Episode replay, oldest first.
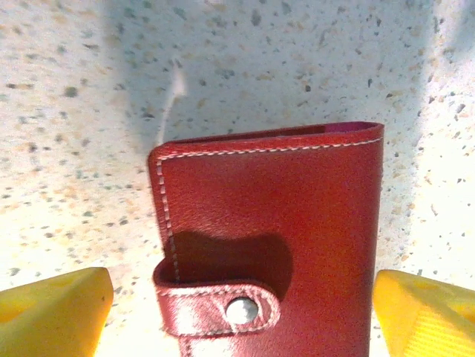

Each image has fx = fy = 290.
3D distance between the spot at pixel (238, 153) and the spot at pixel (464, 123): 89 mm.
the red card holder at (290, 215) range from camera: 88 mm.
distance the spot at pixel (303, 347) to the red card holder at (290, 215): 51 mm.
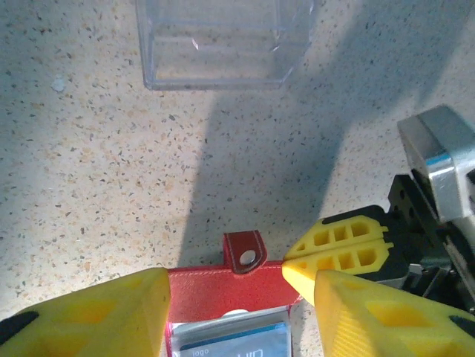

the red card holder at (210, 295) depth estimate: 181 mm.
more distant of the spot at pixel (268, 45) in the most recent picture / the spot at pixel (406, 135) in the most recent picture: The spot at pixel (268, 45) in the most recent picture.
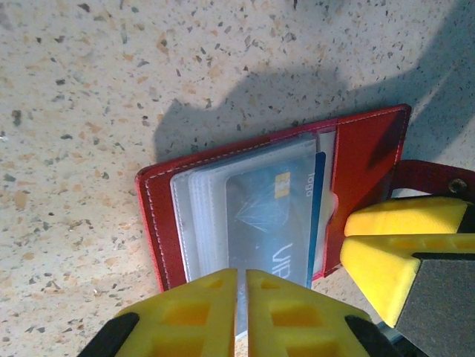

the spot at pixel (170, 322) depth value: 68 mm.
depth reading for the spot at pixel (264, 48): 113 mm.
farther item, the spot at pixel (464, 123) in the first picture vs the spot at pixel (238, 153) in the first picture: The spot at pixel (464, 123) in the first picture.
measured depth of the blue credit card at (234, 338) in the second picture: 214 mm.
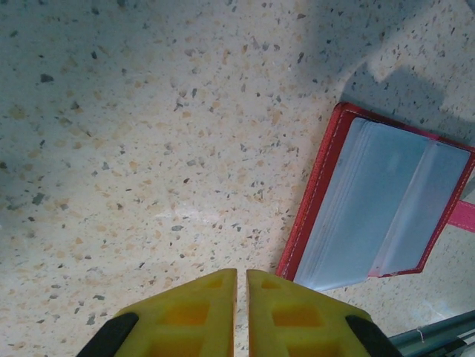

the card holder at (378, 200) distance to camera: 157 mm.
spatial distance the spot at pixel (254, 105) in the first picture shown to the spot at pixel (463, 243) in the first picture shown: 109 mm.
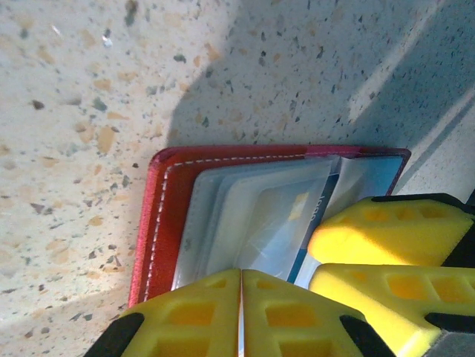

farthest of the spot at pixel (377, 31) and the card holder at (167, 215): The spot at pixel (377, 31).
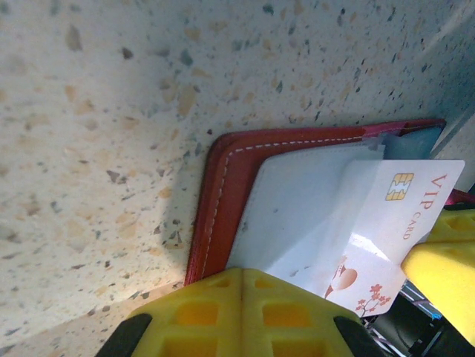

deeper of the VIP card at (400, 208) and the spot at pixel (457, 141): The spot at pixel (457, 141).
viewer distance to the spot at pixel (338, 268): 123 mm.
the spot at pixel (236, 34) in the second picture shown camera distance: 217 mm.
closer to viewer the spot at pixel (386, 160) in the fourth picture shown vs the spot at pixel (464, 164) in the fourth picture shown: The spot at pixel (386, 160) in the fourth picture shown.
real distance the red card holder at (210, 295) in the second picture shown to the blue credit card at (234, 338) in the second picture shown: 58 mm.
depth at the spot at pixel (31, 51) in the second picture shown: 174 mm.
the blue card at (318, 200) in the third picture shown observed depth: 152 mm.
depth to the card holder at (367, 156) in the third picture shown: 164 mm.
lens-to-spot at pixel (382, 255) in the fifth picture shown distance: 124 mm.
